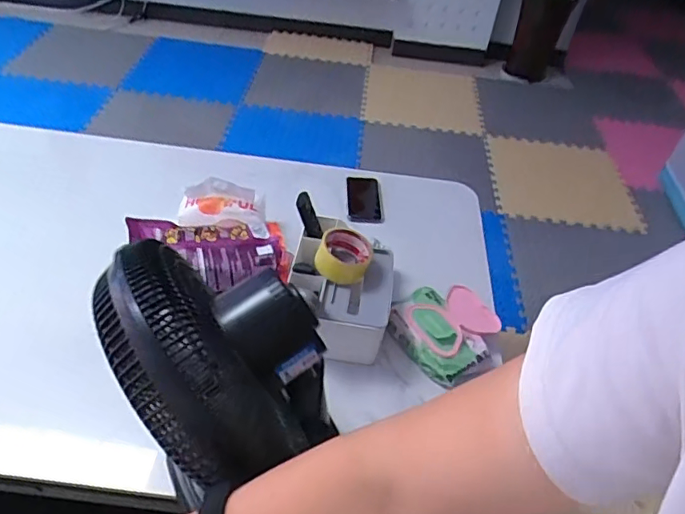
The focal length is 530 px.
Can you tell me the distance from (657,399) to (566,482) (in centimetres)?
6.3

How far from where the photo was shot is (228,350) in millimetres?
476

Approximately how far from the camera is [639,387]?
0.722ft

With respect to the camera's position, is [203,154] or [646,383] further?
[203,154]

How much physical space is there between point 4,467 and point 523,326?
1519 millimetres

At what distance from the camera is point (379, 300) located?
35.13 inches

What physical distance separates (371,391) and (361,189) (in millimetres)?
663

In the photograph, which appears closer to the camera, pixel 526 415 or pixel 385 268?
pixel 526 415

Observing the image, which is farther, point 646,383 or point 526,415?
point 526,415

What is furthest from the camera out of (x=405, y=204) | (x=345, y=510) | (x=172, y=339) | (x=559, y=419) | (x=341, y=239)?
(x=405, y=204)

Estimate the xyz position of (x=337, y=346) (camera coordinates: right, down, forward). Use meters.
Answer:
(-0.008, 0.146, 0.868)

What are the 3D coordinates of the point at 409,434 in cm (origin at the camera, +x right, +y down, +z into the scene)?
(4.0, 10.7, 32.0)

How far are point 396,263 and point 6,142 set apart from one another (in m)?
1.188

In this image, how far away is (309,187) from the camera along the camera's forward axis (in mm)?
1376

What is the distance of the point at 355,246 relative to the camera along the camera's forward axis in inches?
36.76

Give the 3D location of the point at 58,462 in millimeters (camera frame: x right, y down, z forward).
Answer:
(-391, 282, 730)

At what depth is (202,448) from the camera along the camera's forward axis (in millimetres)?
417

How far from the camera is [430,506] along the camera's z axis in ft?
1.001

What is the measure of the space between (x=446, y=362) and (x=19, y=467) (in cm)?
63.4

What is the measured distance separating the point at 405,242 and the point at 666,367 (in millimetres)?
1516

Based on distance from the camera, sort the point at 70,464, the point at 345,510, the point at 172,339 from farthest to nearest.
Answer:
the point at 70,464 > the point at 172,339 > the point at 345,510

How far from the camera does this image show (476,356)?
0.879m

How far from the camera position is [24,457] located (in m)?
0.732
